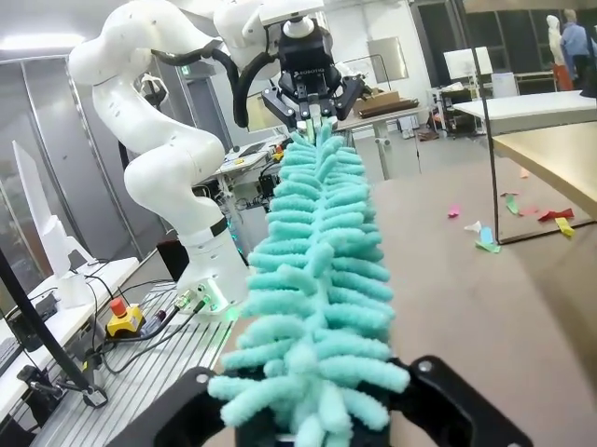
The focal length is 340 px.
Query: What is the depth value of the surface at (187, 215) (m)? Just the number.
Result: 0.7
Query: Let me know the depth of the surface at (89, 221). I need it in m. Just the number.
Result: 3.1
Query: Check whether the surface at (412, 155) lies at a greater depth than the surface at (381, 76). (yes/no)
Result: no
